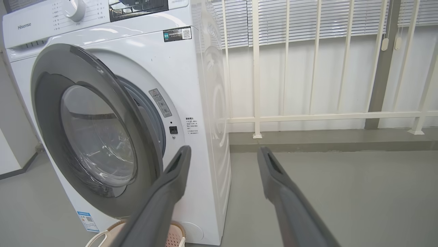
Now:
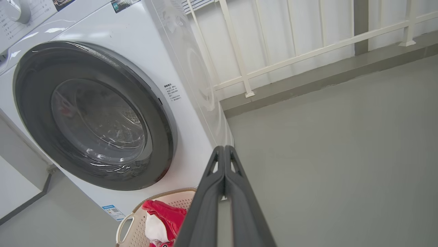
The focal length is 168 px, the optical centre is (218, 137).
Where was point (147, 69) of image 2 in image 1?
[175, 98]
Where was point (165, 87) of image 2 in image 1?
[186, 119]
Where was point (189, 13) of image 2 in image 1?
[223, 48]
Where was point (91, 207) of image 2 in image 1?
[65, 204]
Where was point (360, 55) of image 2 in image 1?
[369, 130]
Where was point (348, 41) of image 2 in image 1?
[361, 115]
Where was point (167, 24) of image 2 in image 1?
[206, 63]
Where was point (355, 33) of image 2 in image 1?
[369, 110]
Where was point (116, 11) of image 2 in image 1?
[165, 40]
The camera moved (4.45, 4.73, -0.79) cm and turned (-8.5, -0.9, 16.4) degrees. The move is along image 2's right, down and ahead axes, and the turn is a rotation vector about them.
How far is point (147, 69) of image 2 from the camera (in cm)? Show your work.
Same point in image 1: (175, 98)
Lens distortion: small
Without the rotation = (175, 98) rotated by (8.5, 0.9, -16.4) degrees = (163, 85)
Shift in x = 163 - 147 = 16 px
Pixels from centre = 163 - 218 = -55 px
Depth = (focal length · move right - pixels from centre · move ahead) / shift = (168 · 4.45 - (-55) · (-0.79)) / 16 = (747.6 - 43.45) / 16 = 704.15 / 16 = 44.0 cm
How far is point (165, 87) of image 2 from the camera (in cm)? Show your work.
Same point in image 1: (186, 119)
Lens distortion: small
Without the rotation = (186, 119) rotated by (8.5, 0.9, -16.4) degrees = (181, 103)
Shift in x = 181 - 165 = 16 px
Pixels from centre = 181 - 218 = -37 px
Depth = (focal length · move right - pixels from centre · move ahead) / shift = (168 · 4.45 - (-37) · (-0.79)) / 16 = (747.6 - 29.23) / 16 = 718.37 / 16 = 44.9 cm
